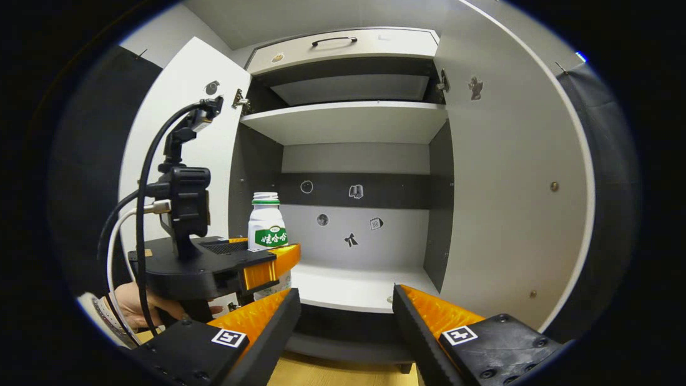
Given 50 in, is the spot at pixel (299, 91) nearer the camera than that?
Yes
Which one is closer up, the spot at pixel (319, 89) or the spot at pixel (217, 140)?
The spot at pixel (217, 140)
Based on this photo, what's the distance between the spot at pixel (217, 140) and the spot at pixel (299, 91)?
About 13.5 in
